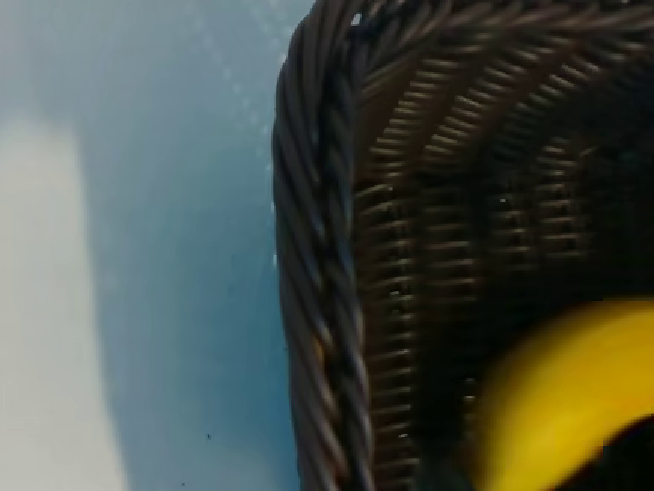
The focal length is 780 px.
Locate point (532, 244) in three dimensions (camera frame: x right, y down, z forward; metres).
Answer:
(0.048, 0.000, 0.182)

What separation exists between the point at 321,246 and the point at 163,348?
0.066 m

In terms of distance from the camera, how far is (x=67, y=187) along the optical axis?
160 millimetres

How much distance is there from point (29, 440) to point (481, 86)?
0.115m

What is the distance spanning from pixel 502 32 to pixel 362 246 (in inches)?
2.26

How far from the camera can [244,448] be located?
7.01 inches

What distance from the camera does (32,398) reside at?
160 millimetres

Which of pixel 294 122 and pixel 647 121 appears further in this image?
pixel 647 121

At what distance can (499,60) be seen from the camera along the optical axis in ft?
0.457

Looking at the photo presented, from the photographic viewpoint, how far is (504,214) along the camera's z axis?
17.9 centimetres

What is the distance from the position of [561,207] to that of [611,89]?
34mm

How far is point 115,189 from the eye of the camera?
163 mm

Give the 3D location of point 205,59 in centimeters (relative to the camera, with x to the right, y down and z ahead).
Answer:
(-2.6, -4.0, 16.8)

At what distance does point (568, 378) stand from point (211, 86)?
9.7cm

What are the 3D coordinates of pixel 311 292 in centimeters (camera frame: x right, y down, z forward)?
(-0.2, 0.7, 11.9)

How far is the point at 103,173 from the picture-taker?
162 mm

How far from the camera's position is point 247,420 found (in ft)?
0.583

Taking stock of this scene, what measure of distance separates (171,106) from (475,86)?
0.211 ft

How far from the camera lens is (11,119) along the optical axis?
0.155 m

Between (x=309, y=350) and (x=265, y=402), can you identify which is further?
(x=265, y=402)
